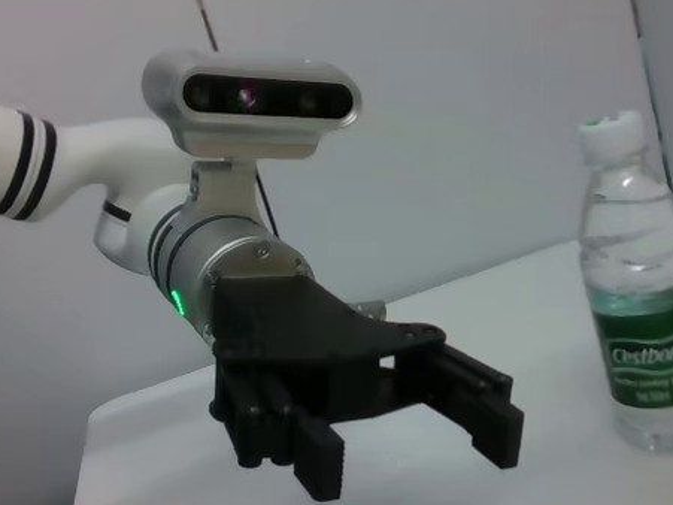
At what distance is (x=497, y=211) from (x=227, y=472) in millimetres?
417

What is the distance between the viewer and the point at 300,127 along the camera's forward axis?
396 millimetres

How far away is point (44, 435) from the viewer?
0.865m

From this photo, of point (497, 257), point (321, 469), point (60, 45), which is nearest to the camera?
point (321, 469)

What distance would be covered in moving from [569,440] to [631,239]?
13.8cm

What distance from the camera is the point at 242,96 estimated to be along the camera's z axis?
38.4cm

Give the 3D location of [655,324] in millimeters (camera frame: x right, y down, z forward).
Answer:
(162, 37, 453)

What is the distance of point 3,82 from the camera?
791mm

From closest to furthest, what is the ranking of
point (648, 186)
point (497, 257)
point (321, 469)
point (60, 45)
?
point (321, 469)
point (648, 186)
point (60, 45)
point (497, 257)

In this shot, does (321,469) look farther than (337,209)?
No

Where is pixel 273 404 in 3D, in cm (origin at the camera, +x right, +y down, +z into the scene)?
(-2.2, 5.3, 31.7)

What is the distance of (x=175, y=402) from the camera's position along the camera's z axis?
0.794m

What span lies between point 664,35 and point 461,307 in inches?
12.51

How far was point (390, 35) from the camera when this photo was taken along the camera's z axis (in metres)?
0.845

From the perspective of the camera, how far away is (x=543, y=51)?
2.869 ft

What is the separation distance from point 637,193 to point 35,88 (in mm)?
546

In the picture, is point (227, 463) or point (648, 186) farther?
point (227, 463)

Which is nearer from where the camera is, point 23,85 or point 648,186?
point 648,186

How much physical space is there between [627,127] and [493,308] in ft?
1.194

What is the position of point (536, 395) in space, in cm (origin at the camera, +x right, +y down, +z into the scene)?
(13.3, 9.5, 59.4)

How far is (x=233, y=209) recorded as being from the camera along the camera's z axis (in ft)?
1.470

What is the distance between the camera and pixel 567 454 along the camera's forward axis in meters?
0.506

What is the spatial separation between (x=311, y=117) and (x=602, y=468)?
24.9 cm
